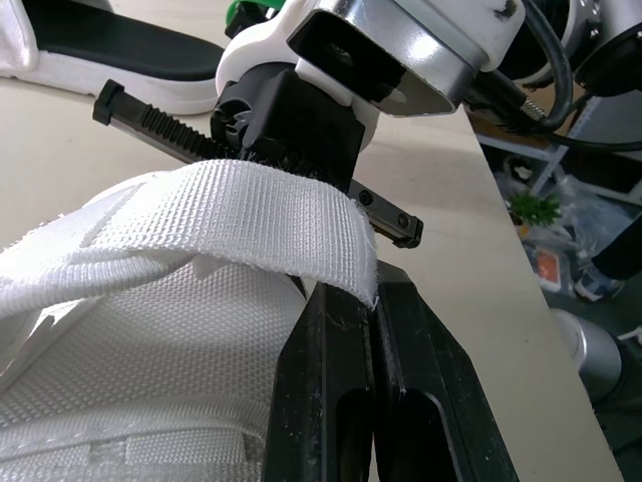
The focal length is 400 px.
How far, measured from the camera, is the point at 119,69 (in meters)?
0.25

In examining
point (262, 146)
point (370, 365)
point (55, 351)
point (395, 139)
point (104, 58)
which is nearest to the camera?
point (370, 365)

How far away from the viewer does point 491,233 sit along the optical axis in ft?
0.80

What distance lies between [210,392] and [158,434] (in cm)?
1.2

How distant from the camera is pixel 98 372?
83mm

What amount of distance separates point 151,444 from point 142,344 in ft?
0.08

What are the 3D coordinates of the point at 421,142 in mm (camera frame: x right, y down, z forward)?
(79, -78, 307)

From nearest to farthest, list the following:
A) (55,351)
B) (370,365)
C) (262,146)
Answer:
(370,365) < (55,351) < (262,146)

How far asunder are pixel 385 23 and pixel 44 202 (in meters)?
0.18

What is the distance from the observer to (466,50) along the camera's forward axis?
0.271ft

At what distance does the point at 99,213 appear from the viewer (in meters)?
0.07

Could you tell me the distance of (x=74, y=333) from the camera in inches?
3.52

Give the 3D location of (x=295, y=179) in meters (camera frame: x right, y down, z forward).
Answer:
(-0.005, -0.012, 0.076)

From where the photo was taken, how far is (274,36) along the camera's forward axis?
12.3 centimetres

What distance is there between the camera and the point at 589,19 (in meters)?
0.20

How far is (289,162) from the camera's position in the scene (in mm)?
117

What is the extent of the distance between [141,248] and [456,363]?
0.05m

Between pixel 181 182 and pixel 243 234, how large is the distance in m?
0.01

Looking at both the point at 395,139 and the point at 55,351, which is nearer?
the point at 55,351

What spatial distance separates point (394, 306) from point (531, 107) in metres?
0.07

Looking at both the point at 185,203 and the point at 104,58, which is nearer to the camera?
the point at 185,203

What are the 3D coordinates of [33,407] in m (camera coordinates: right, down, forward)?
(-0.055, 0.032, 0.075)

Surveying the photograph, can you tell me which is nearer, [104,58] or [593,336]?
[104,58]
